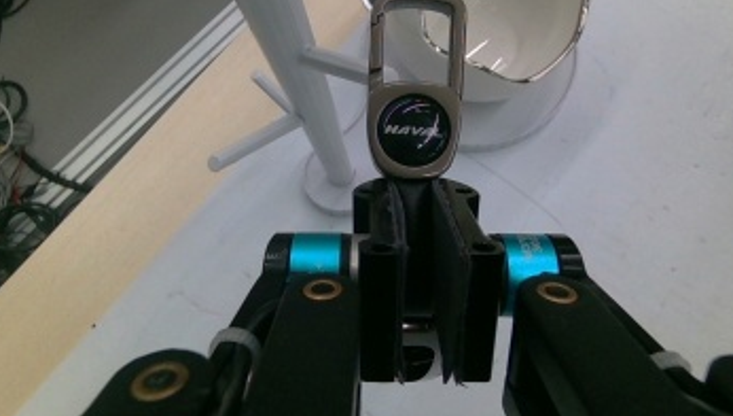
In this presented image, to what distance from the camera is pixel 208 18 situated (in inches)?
41.23

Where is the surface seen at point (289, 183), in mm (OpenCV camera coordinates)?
(-60, -19, 355)

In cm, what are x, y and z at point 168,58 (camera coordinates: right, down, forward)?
(-44.8, -33.8, 102.1)

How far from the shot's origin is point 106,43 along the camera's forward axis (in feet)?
3.407

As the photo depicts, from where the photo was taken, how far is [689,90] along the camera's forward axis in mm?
375

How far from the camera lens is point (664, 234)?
343 mm

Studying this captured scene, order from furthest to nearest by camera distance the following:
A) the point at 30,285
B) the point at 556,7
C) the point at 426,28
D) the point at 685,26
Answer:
the point at 685,26 → the point at 30,285 → the point at 556,7 → the point at 426,28

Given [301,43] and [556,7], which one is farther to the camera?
[556,7]

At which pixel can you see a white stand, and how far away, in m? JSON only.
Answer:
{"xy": [282, 58], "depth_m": 0.194}

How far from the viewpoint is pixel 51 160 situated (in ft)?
3.168

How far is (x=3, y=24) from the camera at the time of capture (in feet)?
3.497

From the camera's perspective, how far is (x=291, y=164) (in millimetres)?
358

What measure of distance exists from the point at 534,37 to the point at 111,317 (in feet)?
1.234

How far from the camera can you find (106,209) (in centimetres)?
36.5

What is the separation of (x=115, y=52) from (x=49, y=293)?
867 millimetres

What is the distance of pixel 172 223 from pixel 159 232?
12 millimetres

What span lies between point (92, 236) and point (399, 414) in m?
0.270

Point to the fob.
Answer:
(412,130)

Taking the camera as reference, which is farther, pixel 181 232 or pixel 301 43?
pixel 181 232
